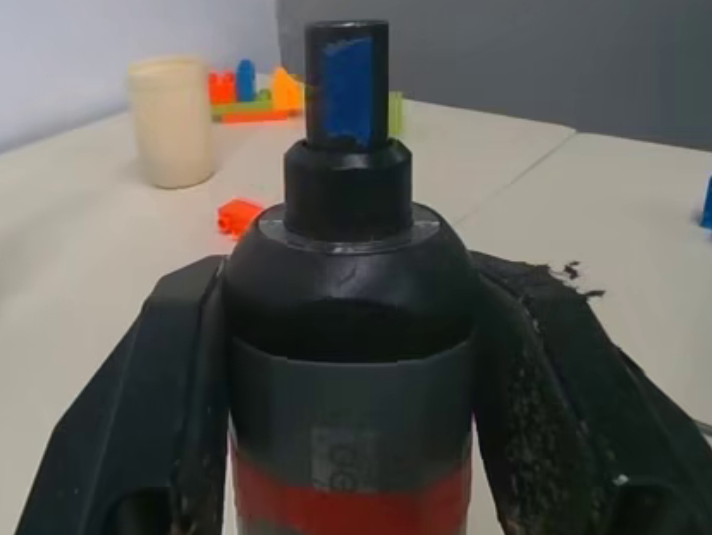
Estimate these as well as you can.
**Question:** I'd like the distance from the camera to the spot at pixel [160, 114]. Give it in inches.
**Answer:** About 18.1 inches from the camera.

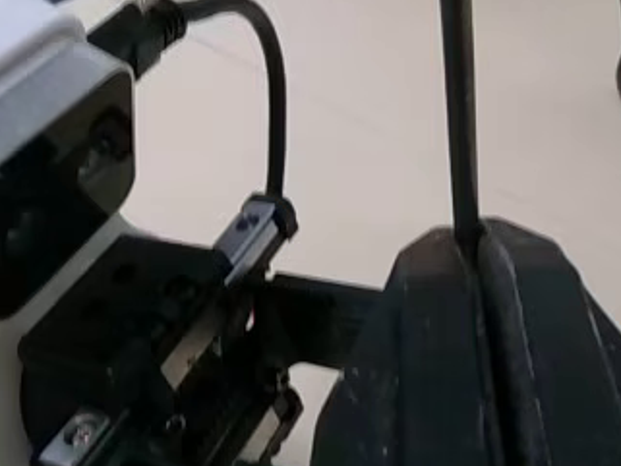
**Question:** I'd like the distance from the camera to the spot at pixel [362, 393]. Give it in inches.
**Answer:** About 2.7 inches from the camera.

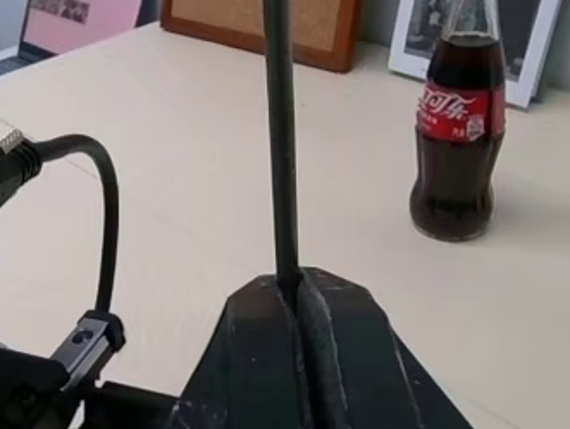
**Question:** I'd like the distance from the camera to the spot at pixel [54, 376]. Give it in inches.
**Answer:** About 6.2 inches from the camera.

